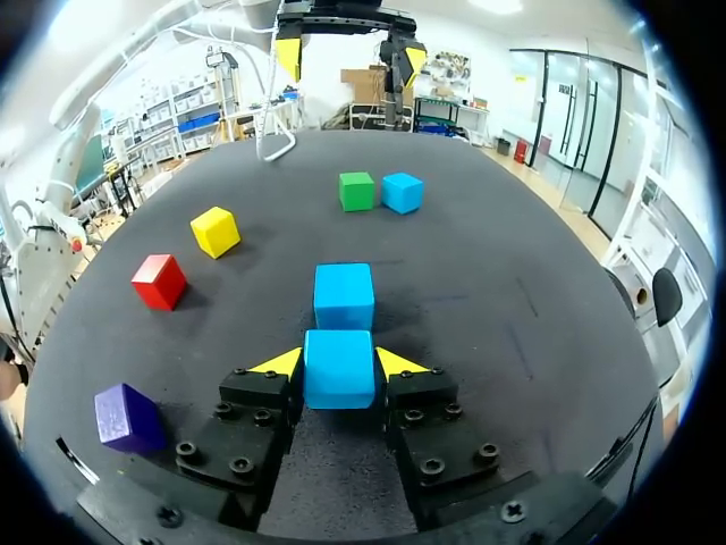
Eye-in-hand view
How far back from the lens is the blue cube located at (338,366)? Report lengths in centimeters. 9.0 cm
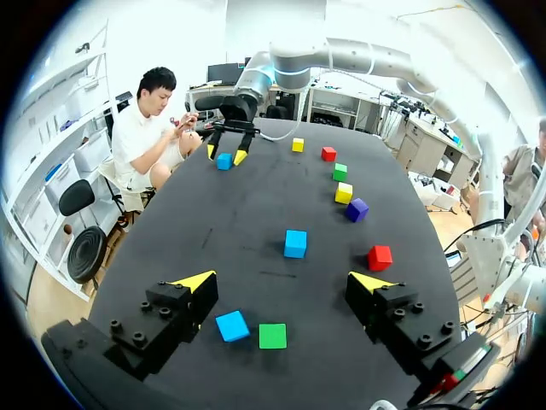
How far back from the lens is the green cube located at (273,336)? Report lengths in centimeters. 16.3 cm
